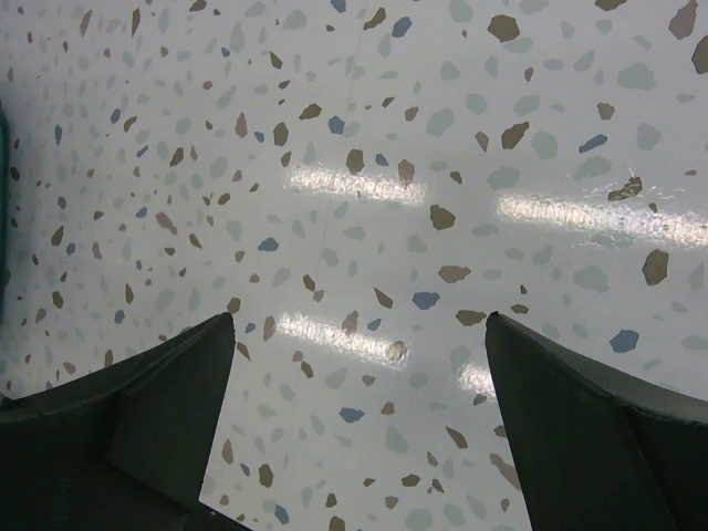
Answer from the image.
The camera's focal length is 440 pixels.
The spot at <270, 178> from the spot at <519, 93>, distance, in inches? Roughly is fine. 8
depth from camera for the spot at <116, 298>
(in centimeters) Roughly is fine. 42
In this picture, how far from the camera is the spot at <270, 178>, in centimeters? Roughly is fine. 35
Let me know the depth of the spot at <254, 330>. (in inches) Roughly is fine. 14
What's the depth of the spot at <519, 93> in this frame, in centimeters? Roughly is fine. 27
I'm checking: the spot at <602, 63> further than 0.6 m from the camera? no
